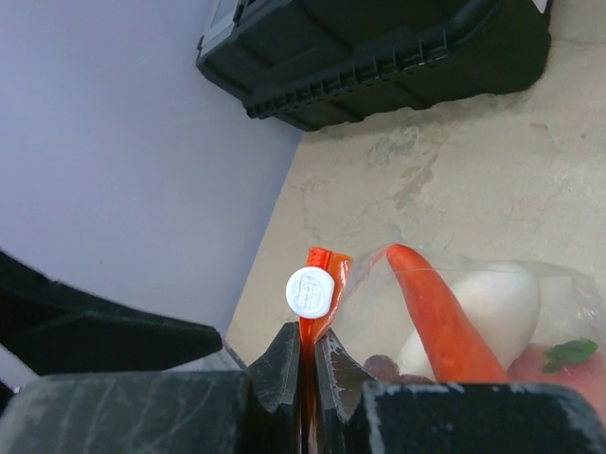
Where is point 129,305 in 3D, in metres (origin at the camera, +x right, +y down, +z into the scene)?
(-0.266, 0.120, 0.634)

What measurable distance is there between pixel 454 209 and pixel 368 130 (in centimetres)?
19.9

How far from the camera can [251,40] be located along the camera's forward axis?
0.46 meters

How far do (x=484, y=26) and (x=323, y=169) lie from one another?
1.111ft

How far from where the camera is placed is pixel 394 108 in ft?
1.71

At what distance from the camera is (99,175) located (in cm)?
58.3

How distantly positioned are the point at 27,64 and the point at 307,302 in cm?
57.1

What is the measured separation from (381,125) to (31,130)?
453 millimetres

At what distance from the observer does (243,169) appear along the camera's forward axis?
0.68 m

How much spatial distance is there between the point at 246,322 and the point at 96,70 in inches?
16.68

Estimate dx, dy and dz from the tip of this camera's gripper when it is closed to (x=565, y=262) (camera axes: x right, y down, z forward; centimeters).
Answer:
(20.3, -1.0, 16.6)

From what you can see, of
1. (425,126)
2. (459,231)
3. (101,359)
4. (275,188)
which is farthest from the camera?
(275,188)

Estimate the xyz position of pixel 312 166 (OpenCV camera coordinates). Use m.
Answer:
(0.016, -0.094, 0.648)

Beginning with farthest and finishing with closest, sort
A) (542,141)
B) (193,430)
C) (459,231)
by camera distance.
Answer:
(459,231) → (542,141) → (193,430)

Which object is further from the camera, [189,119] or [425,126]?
[189,119]

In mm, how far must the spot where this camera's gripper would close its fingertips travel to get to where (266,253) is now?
539

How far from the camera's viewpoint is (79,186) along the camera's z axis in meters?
0.57

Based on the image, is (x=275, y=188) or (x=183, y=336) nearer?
(x=183, y=336)

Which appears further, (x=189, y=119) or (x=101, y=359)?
(x=189, y=119)

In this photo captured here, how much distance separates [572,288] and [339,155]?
0.37 meters

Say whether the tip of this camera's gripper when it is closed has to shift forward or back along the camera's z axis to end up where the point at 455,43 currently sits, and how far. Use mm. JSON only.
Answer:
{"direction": "forward", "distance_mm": 176}

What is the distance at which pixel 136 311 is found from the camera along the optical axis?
0.18 meters

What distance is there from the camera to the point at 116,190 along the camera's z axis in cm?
59.7

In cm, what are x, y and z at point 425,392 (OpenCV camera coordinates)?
(1.0, 1.4, 3.3)

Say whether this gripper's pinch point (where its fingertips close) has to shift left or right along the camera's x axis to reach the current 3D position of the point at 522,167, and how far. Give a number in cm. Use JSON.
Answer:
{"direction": "right", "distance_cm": 19.6}

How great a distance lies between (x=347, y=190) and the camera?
560 millimetres

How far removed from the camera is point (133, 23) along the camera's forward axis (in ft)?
1.86
